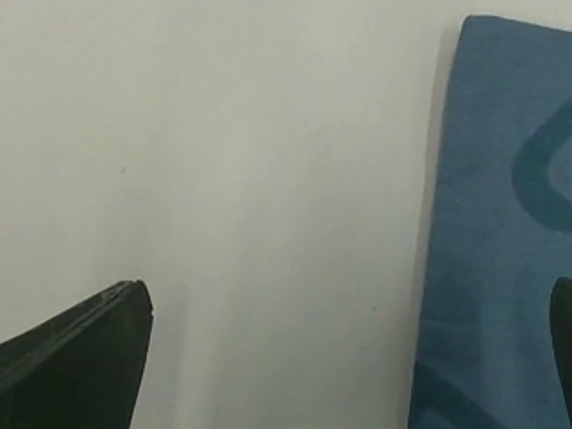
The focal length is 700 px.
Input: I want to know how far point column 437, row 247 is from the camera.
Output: About 0.191 m
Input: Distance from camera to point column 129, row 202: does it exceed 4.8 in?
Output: Yes
